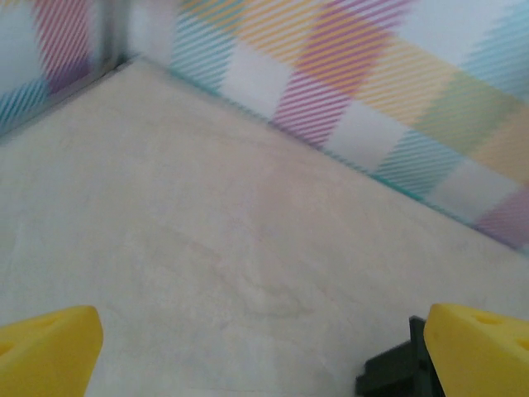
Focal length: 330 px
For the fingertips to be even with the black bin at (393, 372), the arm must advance 84mm.
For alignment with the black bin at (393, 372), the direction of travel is right.
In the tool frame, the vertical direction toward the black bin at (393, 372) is down.
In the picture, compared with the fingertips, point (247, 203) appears higher.
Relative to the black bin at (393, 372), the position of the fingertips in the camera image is higher.
